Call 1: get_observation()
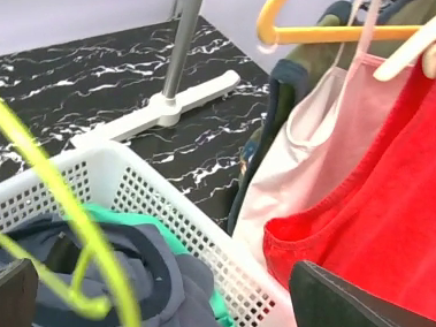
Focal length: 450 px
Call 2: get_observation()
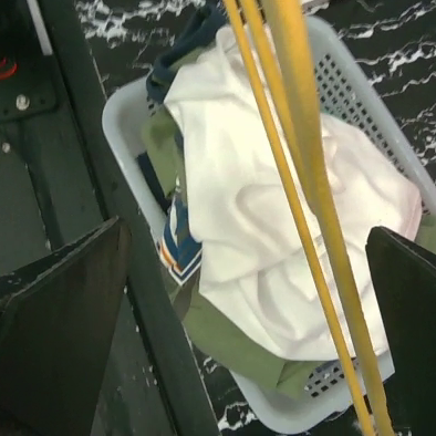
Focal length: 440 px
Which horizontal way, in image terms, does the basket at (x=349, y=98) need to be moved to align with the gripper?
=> left
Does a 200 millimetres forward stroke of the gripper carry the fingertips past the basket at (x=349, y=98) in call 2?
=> No
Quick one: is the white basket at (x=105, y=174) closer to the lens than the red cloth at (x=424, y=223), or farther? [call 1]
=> farther
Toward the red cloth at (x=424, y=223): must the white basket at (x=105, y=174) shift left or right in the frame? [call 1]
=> right
